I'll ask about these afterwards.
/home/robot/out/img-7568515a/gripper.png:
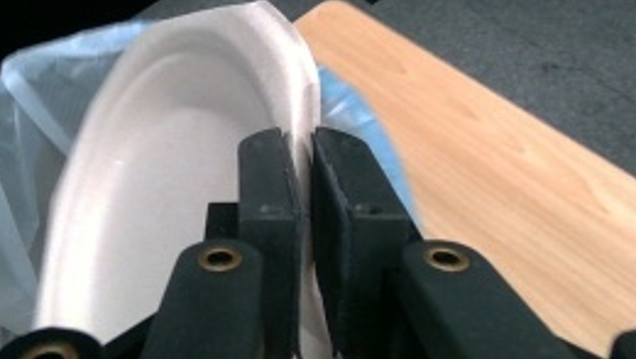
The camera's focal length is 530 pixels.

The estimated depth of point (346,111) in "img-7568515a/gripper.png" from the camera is 0.211 m.
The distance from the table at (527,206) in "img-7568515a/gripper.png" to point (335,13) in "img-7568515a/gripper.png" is 0.311 m.
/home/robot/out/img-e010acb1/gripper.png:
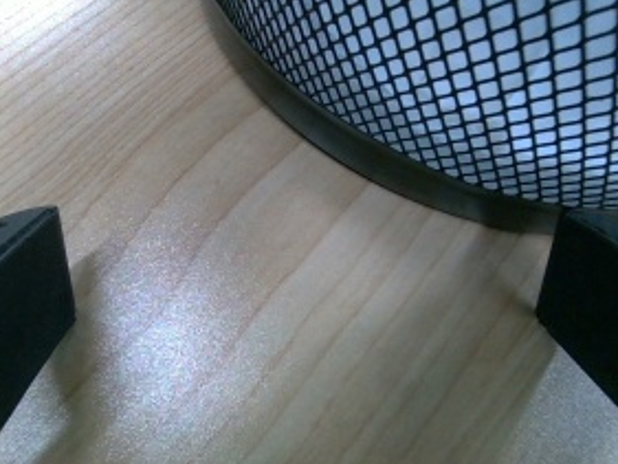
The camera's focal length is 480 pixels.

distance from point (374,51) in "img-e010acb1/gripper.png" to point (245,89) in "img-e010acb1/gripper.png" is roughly 0.054 m
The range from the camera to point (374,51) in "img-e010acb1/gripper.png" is 0.121 m.
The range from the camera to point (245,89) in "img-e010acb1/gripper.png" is 0.159 m.
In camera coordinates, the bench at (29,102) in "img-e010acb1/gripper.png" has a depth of 0.146 m.
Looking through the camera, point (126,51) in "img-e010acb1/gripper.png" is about 0.157 m away.
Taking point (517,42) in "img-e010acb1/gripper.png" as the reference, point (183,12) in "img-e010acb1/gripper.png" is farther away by 0.058 m.
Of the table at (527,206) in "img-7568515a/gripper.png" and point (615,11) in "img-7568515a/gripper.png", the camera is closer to the table at (527,206) in "img-7568515a/gripper.png".
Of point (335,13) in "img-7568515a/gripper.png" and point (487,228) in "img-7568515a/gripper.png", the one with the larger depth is point (335,13) in "img-7568515a/gripper.png".
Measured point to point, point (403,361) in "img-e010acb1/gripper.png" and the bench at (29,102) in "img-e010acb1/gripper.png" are 0.140 m apart.
